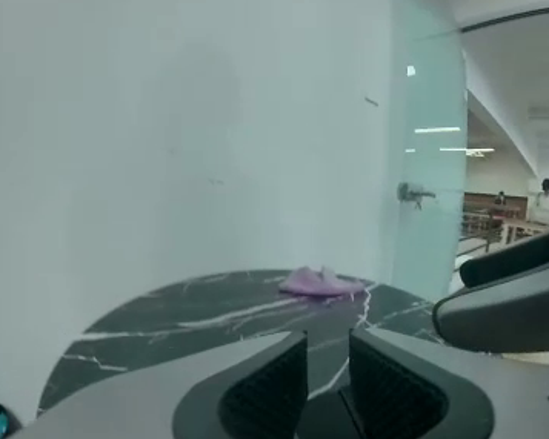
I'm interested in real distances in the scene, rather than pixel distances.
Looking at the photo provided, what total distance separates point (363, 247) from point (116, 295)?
94.9 cm

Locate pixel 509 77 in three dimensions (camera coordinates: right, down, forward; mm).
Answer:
(2664, -1751, 1592)

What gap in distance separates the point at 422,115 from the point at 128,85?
130.3cm

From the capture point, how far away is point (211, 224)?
0.727 metres

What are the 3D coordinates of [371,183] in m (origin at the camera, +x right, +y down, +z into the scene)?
(0.430, -0.166, 0.970)

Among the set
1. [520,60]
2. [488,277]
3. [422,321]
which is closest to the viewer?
[488,277]

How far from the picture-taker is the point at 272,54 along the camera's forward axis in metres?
0.717

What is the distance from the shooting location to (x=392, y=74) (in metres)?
0.937

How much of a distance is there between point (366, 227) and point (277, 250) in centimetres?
44.2

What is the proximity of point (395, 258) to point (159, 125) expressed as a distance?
3.765 feet

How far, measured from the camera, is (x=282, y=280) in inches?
27.40

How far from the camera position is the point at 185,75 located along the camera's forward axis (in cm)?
62.8

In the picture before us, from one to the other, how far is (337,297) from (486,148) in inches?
178.90

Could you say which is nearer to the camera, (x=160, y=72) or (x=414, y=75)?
(x=160, y=72)

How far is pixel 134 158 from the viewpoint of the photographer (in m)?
0.616

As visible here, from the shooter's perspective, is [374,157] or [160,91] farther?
[374,157]

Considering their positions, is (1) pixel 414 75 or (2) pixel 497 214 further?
(2) pixel 497 214

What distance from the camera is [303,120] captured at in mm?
807

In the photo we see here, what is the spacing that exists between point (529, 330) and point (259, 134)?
2.581 feet

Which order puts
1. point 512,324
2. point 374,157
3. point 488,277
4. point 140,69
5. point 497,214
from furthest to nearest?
1. point 497,214
2. point 374,157
3. point 140,69
4. point 488,277
5. point 512,324

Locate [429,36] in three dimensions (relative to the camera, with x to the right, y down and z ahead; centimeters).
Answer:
(87.2, -113.6, 97.1)

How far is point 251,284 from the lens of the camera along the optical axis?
66.2cm

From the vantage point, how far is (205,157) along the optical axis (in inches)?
27.36
